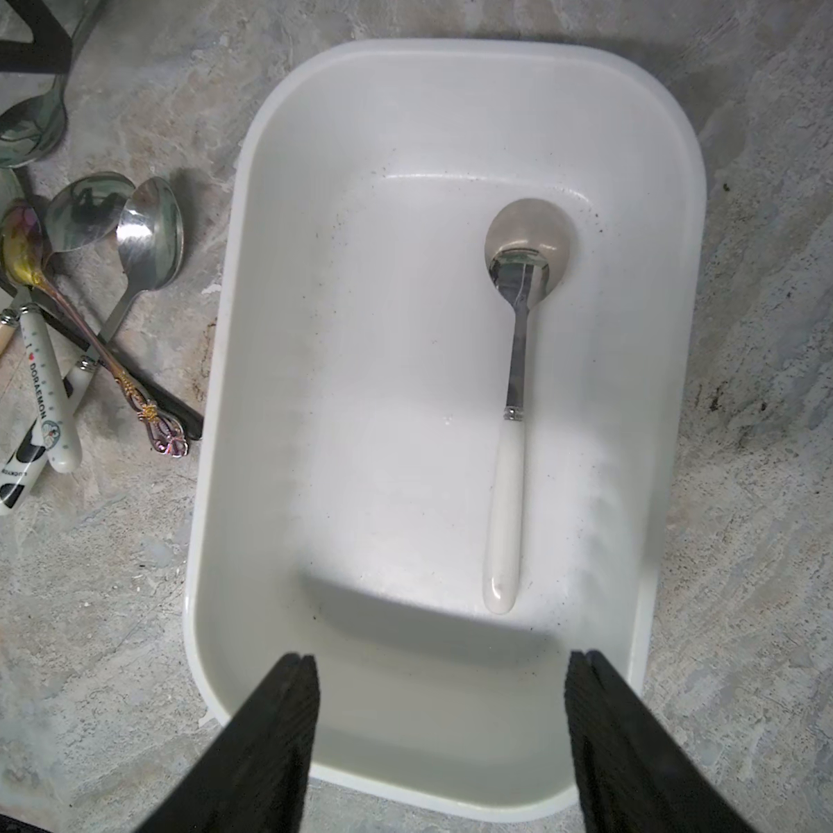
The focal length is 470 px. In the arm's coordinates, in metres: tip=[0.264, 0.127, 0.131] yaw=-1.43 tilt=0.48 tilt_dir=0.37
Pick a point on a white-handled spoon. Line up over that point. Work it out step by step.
White-handled spoon: at (512, 404)
Spot straight below the gripper: (462, 529)
Error right in the image ~ 0.022 m
Error up in the image ~ 0.055 m
Image right, in the arm's axes = (cos(yaw), sin(yaw)) = (cos(-1.43), sin(-1.43)) = (0.140, -0.990)
Image up, in the arm's axes = (-sin(yaw), cos(yaw)) = (0.990, 0.140)
Move = error right * image right + error up * image up = 0.022 * (0.140, -0.990) + 0.055 * (0.990, 0.140) = (0.058, -0.014) m
Goal = tip + move = (0.264, 0.127) + (0.058, -0.014) = (0.322, 0.113) m
Length of the move = sqrt(0.058**2 + (-0.014)**2) = 0.060 m
Lined up before the move (within 0.02 m)? 0.060 >= 0.02, so no
